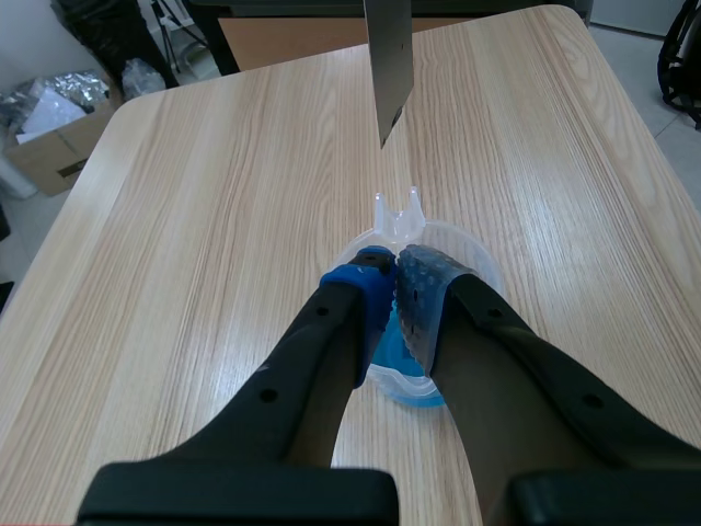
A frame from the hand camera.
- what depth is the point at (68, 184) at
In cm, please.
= 189.3
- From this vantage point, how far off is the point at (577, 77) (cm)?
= 41.7
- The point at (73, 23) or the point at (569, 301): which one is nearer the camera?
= point at (569, 301)
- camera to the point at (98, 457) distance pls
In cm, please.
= 30.3
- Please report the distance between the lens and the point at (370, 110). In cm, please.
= 46.2
